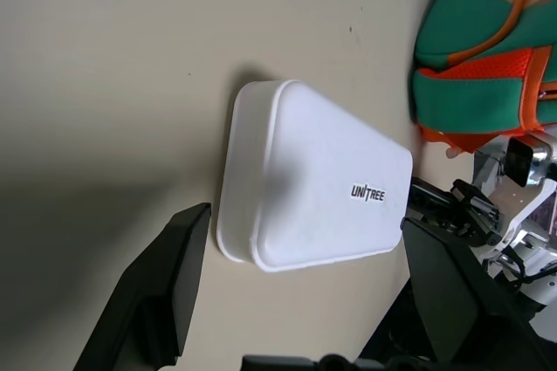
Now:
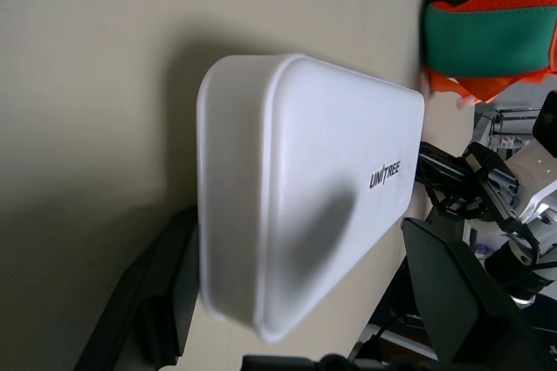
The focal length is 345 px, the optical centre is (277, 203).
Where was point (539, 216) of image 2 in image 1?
[521, 241]
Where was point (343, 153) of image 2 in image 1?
[329, 175]
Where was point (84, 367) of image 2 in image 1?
on the gripper
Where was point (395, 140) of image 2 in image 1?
[376, 169]
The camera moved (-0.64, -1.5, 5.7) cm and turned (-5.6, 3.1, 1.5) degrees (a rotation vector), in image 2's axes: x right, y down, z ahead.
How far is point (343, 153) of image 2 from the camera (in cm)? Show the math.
In image 1: (329, 175)
Lens distortion: small
Without the rotation = (329, 175) rotated by (5.6, -3.1, -1.5) degrees = (309, 140)
Disparity in x = 309 − 343 = -34 px
Pixels from centre = 309 − 277 = 32 px
Depth = (focal length × move right − pixels from centre × move ahead) ÷ disparity = (345 × (-0.64) − 32 × 5.7) ÷ (-34) = (-220.8 − 182.4) ÷ (-34) = -403.2 ÷ (-34) = 11.9 cm
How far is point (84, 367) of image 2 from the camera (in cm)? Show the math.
In image 1: it moves with the camera, so can't triangulate
Depth ≈ 6.1 cm
